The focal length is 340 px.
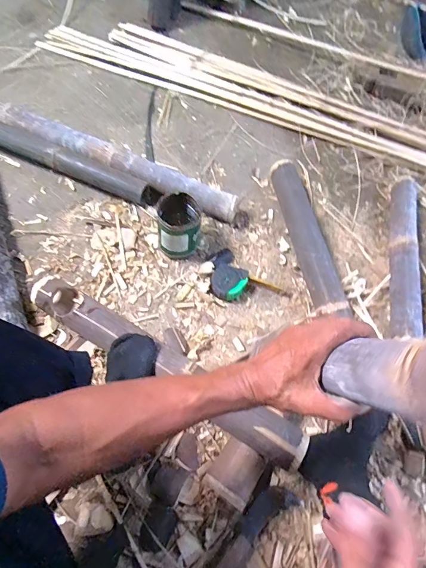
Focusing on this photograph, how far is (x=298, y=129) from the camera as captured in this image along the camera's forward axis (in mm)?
1030

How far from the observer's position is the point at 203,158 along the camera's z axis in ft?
3.196

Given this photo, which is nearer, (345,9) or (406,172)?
(406,172)

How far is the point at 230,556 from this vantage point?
56.8 cm

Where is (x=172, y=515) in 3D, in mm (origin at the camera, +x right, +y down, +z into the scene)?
(-70, 399, 591)

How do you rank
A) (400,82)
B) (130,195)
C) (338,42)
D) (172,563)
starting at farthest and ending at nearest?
(338,42) → (400,82) → (130,195) → (172,563)

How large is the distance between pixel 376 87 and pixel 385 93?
35mm

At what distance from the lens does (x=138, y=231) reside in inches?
33.48

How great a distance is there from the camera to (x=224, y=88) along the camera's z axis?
1104mm

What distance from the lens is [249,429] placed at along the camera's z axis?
58.4 centimetres

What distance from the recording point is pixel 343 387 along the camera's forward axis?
12.70 inches

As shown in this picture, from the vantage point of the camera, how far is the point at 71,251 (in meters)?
0.828

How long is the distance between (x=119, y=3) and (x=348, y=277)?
4.503ft

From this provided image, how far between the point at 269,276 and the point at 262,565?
1.812 feet

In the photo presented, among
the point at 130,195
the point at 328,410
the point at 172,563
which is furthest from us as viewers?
the point at 130,195

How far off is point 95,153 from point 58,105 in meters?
0.266

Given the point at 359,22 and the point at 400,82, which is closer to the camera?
the point at 400,82

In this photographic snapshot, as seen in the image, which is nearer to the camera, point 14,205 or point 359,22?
point 14,205

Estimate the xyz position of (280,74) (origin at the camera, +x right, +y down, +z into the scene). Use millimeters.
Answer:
(221, -684, 1123)

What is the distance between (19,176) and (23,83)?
0.324 metres

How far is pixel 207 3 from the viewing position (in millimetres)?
1238

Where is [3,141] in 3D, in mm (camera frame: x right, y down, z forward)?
(-572, -389, 940)

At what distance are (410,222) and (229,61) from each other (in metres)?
0.786
